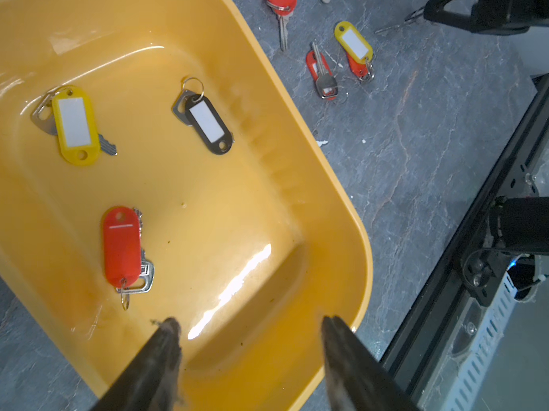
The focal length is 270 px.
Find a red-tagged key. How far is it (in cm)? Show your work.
Location: (122, 228)
Opposite edges: (104, 248), (140, 247)
Size in pixels = sqrt((140 - 104)**2 + (248 - 247)**2) = 36 px
True size ~ 2.2 cm
Depth = focal length * true size / size in pixels = 270 * 2.2 / 36 = 16.5 cm
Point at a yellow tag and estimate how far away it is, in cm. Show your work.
Location: (348, 34)
Opposite edges: (337, 24), (369, 61)
Size in pixels = sqrt((369 - 337)**2 + (61 - 24)**2) = 49 px
True size ~ 5.1 cm
Depth = focal length * true size / size in pixels = 270 * 5.1 / 49 = 28.1 cm
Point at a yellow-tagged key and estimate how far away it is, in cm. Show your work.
Location: (77, 136)
Opposite edges: (67, 86), (83, 165)
Size in pixels = sqrt((83 - 67)**2 + (165 - 86)**2) = 81 px
True size ~ 5.0 cm
Depth = focal length * true size / size in pixels = 270 * 5.0 / 81 = 16.7 cm
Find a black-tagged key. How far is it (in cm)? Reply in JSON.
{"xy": [202, 114], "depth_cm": 20.8}
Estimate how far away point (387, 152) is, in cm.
29.1
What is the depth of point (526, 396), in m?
0.333
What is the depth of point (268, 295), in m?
0.218
